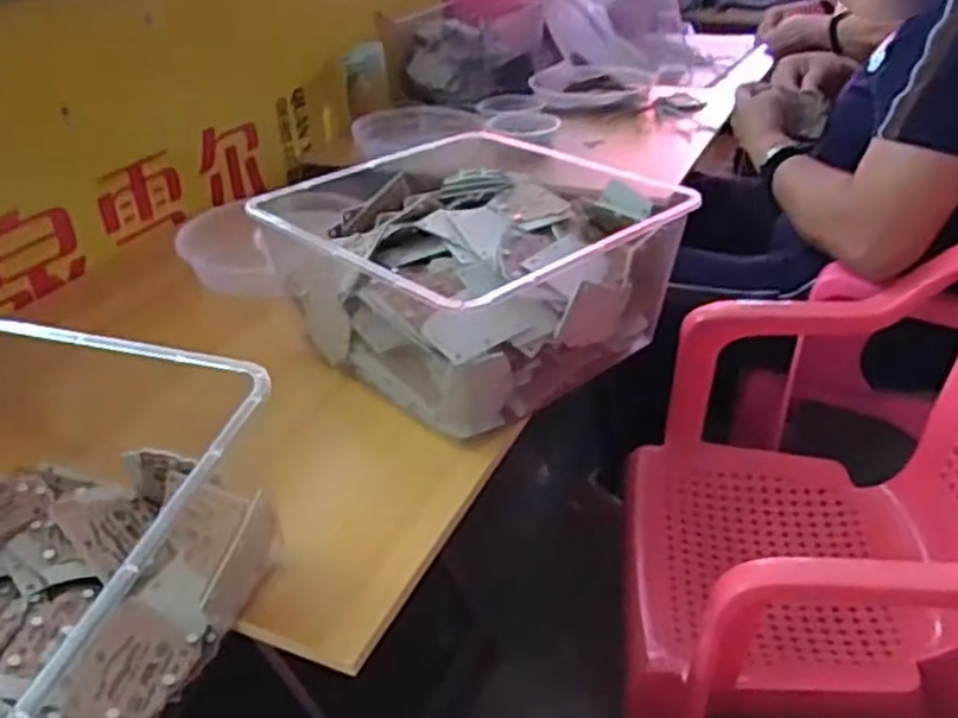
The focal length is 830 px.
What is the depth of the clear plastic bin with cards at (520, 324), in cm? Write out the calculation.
Edge pixels: (249, 205), (698, 205)
True size ≈ 42.0 cm
Size in pixels = 698 - 249 = 449 px
Depth = focal length · true size / size in pixels = 830 · 42.0 / 449 = 77.6 cm
